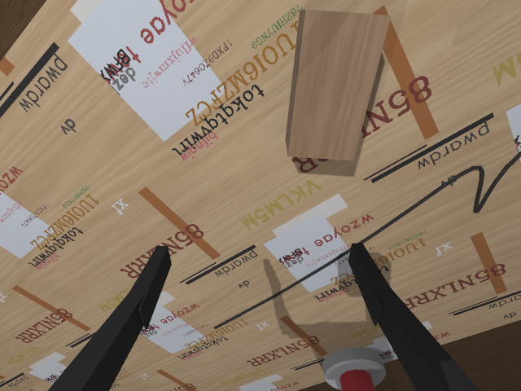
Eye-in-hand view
Distance from the fingertips to the point at column 511, row 144: 257 millimeters.
Along the gripper's own axes, the block is offset from the fingertips by 49 millimeters right, 60 millimeters up and 100 millimeters forward.
The sideways correction needed to align the end effector with the point at column 91, row 239 is 186 millimeters left.
Relative to my fingers, the point at column 470, row 233 is on my right.
The along-axis distance from the fingertips to the point at column 470, row 233 works out to 139 millimeters.
